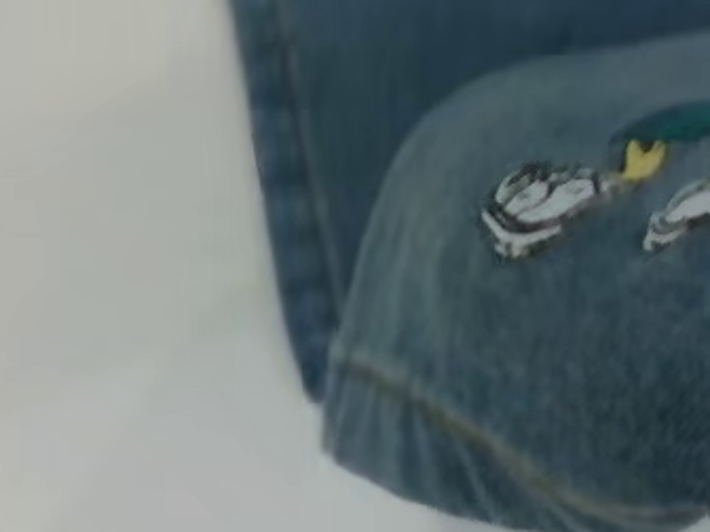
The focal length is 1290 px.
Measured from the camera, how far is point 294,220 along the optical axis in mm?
372

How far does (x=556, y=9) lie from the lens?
1.217 ft

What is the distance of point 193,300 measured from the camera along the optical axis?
0.373 metres

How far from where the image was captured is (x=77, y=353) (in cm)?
37.4

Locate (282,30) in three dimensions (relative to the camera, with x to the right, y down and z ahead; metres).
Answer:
(-0.021, -0.069, 0.388)

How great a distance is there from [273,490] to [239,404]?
1.03 inches

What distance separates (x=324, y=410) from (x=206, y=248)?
63 mm

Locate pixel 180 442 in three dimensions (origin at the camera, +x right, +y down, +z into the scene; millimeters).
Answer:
(-48, 49, 363)

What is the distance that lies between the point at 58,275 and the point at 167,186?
1.59 inches

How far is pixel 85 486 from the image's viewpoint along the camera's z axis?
1.194ft

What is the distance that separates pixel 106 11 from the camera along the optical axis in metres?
0.402

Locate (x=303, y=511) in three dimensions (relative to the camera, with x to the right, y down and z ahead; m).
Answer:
(-0.014, 0.067, 0.351)

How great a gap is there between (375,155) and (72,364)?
0.104m

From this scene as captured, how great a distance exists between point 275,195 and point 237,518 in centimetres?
9.2

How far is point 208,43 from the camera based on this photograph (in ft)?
1.289

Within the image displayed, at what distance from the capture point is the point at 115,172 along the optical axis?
15.25 inches

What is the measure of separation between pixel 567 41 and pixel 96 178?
0.143 meters

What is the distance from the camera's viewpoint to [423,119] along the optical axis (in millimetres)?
367
